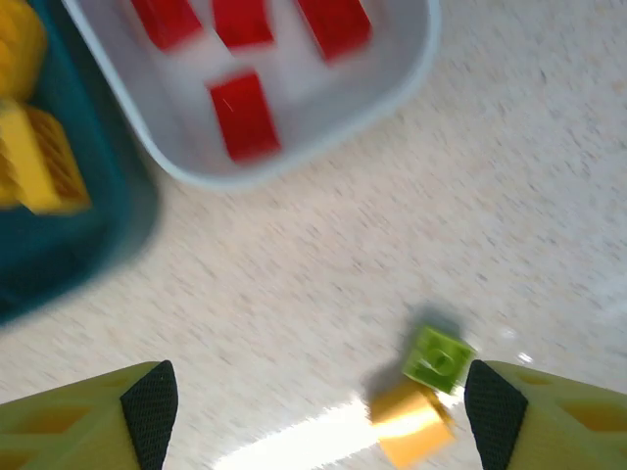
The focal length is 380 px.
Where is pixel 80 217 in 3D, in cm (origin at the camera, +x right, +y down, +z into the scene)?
(-16.2, -1.5, 26.3)

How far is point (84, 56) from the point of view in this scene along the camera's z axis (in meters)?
0.246

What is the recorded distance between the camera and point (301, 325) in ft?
0.837

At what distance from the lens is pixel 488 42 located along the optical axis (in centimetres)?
24.2

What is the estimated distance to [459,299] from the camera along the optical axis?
0.247m

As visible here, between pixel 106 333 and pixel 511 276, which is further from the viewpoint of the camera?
pixel 106 333

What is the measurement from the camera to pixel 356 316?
0.252 m

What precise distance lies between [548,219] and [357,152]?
12.9 cm

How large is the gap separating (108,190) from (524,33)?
0.957ft

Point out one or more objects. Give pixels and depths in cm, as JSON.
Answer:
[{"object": "white tray", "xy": [392, 93], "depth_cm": 18.6}]

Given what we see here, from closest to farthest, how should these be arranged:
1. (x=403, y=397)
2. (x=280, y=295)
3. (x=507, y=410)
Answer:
1. (x=507, y=410)
2. (x=403, y=397)
3. (x=280, y=295)

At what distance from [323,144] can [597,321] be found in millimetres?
208

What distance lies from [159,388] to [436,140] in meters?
0.219

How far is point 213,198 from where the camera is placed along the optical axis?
258mm

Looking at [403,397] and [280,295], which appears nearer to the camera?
[403,397]

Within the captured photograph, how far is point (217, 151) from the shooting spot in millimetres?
250

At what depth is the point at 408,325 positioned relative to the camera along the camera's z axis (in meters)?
0.250

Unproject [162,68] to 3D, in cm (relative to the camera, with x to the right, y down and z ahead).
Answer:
(-10.1, -11.3, 25.1)
